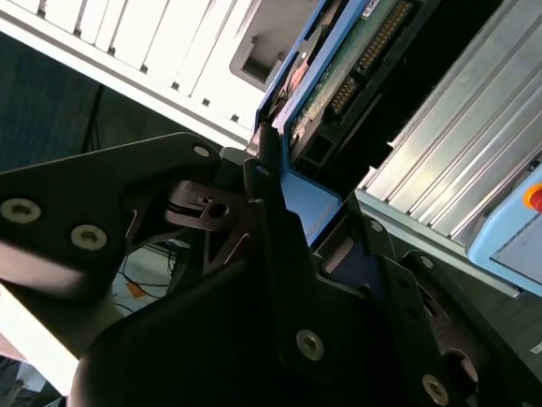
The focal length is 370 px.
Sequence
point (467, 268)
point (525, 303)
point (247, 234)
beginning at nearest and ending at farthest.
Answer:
point (247, 234) < point (467, 268) < point (525, 303)

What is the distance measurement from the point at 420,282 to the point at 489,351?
0.028m

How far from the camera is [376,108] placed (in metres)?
0.126

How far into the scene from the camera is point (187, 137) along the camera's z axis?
11.5 cm

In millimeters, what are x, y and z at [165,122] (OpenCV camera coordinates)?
(-371, -287, 1299)

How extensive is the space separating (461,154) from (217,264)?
46.2cm

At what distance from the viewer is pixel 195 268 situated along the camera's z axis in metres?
1.220

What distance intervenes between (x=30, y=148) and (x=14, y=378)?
1.210 meters

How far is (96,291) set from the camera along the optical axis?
2.74 inches

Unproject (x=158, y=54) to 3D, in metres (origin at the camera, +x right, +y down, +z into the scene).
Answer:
(-0.130, -0.171, 0.420)

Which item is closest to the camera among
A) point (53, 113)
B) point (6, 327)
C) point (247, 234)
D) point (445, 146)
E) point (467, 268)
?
point (6, 327)

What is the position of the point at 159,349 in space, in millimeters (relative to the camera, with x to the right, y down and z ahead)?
(-18, 24, 61)

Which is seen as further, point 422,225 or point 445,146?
point 422,225

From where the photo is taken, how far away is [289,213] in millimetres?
103

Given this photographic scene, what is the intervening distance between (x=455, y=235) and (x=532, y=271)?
0.123 m

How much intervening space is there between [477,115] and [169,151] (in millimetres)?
456

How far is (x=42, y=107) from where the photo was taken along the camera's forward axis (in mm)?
1294

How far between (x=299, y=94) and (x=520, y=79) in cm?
39.8

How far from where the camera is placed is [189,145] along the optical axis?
0.112 meters

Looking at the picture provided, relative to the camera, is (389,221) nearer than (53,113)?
Yes

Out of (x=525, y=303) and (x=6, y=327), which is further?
(x=525, y=303)

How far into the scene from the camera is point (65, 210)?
0.242ft

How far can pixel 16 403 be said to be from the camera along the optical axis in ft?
6.396
